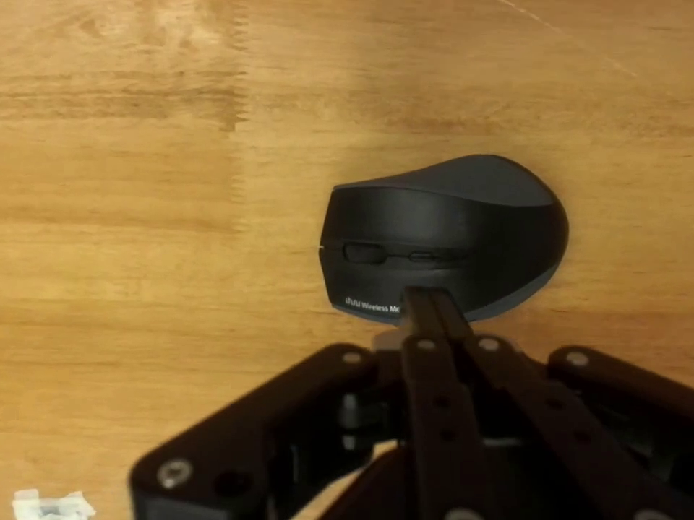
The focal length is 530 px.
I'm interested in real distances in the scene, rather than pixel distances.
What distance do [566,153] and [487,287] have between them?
7.4 cm

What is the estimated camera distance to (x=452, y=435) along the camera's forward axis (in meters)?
0.089

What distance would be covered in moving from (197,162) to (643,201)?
19.8cm

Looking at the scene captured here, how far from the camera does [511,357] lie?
0.406 feet

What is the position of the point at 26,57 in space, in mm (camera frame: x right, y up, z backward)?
(-140, 88, -226)

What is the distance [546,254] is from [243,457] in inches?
6.46

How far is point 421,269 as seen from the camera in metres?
0.209

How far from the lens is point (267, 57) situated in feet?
0.744

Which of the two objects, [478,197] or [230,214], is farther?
[230,214]

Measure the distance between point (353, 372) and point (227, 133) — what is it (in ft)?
0.501

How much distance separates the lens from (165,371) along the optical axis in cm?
25.5

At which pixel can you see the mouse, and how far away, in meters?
(426, 217), 0.207 meters

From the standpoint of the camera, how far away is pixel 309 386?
0.108m

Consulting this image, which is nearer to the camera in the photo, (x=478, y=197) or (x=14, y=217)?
(x=478, y=197)

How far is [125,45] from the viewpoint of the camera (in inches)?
8.87

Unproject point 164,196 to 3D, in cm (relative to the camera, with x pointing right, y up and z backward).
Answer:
(-8.3, 2.9, -23.8)

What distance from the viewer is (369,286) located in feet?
0.716
